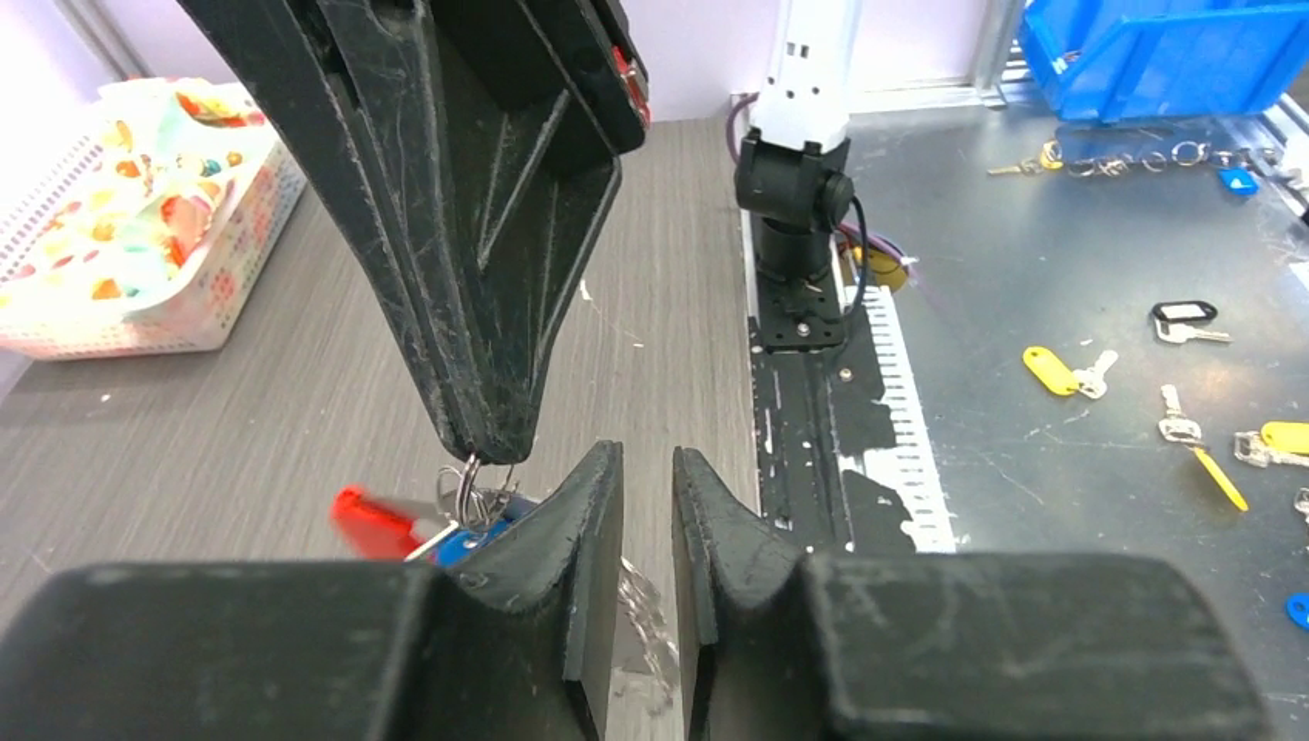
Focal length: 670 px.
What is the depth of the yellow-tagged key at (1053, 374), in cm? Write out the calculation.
True span ≈ 4.7 cm
Edge pixels: (1029, 347), (1071, 393)
Span in the image = √((1071 - 1029)² + (393 - 347)²) = 62 px
Distance from the camera = focal length × true span / span in the image = 670 × 4.7 / 62 = 50.8 cm
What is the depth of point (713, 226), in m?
0.676
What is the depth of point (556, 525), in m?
0.094
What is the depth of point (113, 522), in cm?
52.8
